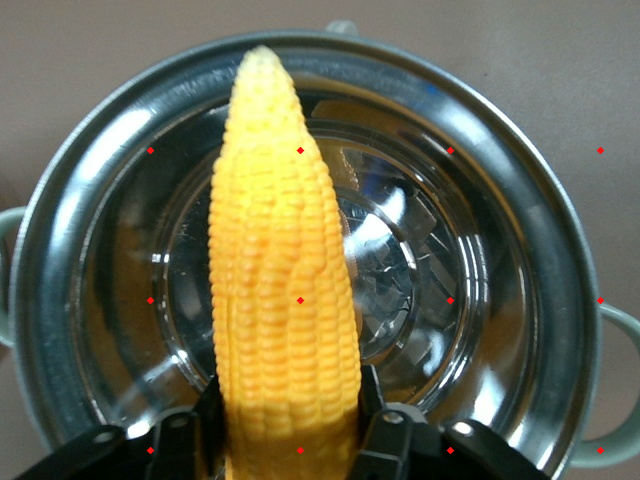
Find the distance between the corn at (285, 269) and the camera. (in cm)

12.5 centimetres

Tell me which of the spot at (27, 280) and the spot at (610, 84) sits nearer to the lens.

the spot at (27, 280)

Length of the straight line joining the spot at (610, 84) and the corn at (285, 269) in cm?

25.5 centimetres

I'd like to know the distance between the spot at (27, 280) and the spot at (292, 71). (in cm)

13.4 centimetres

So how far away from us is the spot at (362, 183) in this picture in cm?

22.2 centimetres

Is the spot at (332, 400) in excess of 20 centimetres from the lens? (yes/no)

no

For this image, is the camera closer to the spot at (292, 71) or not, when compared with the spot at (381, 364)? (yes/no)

yes

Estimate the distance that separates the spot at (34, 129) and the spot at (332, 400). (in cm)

30.9 centimetres

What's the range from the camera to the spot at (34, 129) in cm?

29.2 centimetres

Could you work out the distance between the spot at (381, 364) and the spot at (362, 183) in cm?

11.0 centimetres

